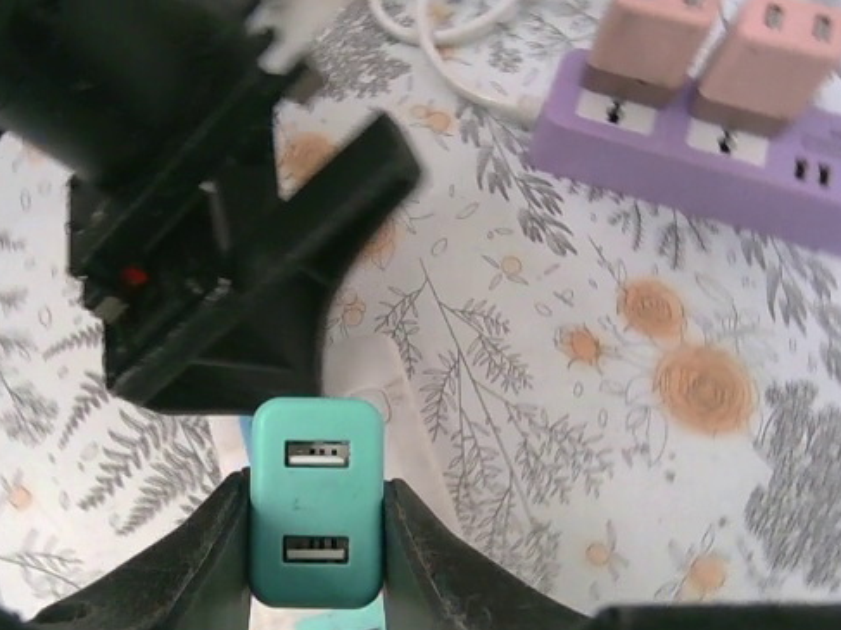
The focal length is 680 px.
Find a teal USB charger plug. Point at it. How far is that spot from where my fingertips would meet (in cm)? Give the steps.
Where the fingertips would meet: pixel (318, 492), depth ≈ 14.9 cm
Teal USB charger plug: pixel (316, 449), depth ≈ 12.9 cm
Forward = object depth − fingertip depth = 12.9 − 14.9 = -2.0 cm
Right of the fingertips ≈ 0.0 cm
Down from the fingertips ≈ -1.1 cm
Distance = √(forward² + right² + down²) = √((-2.0)² + 0.0² + (-1.1)²) = 2.3 cm
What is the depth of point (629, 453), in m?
0.28
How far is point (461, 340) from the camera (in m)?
0.30
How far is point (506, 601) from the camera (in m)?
0.08
